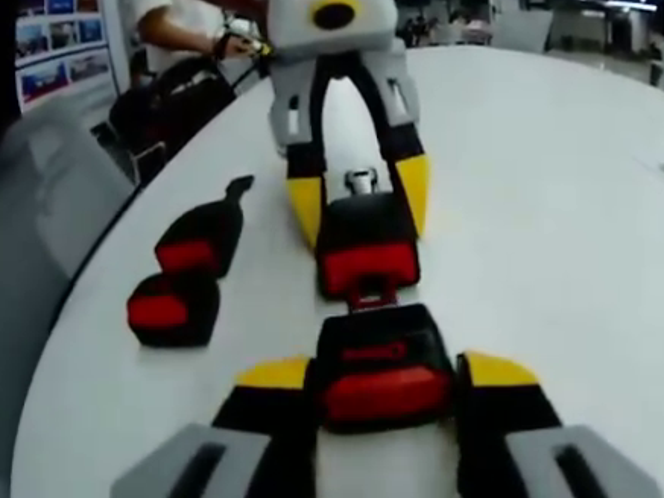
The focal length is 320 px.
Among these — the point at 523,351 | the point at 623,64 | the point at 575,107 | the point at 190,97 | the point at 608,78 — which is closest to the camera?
the point at 523,351

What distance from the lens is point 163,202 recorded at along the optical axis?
334mm

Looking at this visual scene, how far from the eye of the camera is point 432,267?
173 mm

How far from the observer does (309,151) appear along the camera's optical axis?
18.4 cm

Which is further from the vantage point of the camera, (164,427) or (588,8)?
(588,8)

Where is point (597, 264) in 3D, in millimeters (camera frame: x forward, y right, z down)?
(137, 151, 14)

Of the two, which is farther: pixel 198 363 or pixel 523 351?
pixel 198 363

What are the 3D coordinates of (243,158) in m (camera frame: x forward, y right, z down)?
(0.387, -0.115, -0.112)

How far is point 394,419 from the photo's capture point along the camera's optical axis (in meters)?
0.10

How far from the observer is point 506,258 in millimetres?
163

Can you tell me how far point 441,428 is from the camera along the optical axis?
104mm

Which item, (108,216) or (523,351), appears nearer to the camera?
(523,351)

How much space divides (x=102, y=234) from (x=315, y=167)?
295 mm

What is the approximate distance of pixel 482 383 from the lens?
0.266ft

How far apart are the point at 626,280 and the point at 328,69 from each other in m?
0.23

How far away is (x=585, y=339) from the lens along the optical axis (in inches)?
4.29

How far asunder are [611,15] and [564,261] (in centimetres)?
638.7

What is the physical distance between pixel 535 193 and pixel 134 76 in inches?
91.79

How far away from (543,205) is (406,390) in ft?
0.58

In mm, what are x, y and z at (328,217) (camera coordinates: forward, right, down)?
(182, -2, -18)

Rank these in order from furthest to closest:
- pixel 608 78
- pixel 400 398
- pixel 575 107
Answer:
pixel 608 78, pixel 575 107, pixel 400 398

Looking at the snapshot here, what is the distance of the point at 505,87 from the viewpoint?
0.49m

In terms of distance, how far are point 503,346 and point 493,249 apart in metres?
0.07
